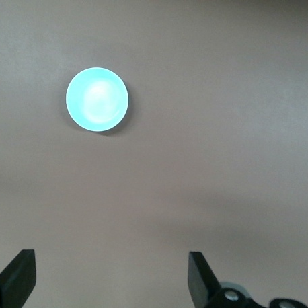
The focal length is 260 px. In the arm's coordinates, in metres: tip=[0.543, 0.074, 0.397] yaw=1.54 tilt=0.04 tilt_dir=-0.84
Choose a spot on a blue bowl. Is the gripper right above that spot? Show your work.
Blue bowl: at (97, 99)
Going straight down, the gripper lands at: (130, 162)
Offset right in the picture ≈ -0.067 m
Offset up in the picture ≈ 0.133 m
Picture right, in the arm's axes = (cos(yaw), sin(yaw)) = (cos(1.54), sin(1.54)) = (0.031, 1.000)
Picture up, in the arm's axes = (-sin(yaw), cos(yaw)) = (-1.000, 0.031)
Move = offset right · picture right + offset up · picture up = -0.067 · (0.031, 1.000) + 0.133 · (-1.000, 0.031) = (-0.135, -0.063) m
New position = tip + move = (0.543, 0.074) + (-0.135, -0.063) = (0.408, 0.011) m
Distance to move = √((-0.135)² + (-0.063)²) = 0.149 m
Lined up (within 0.02 m)? 0.149 ≥ 0.02, so no
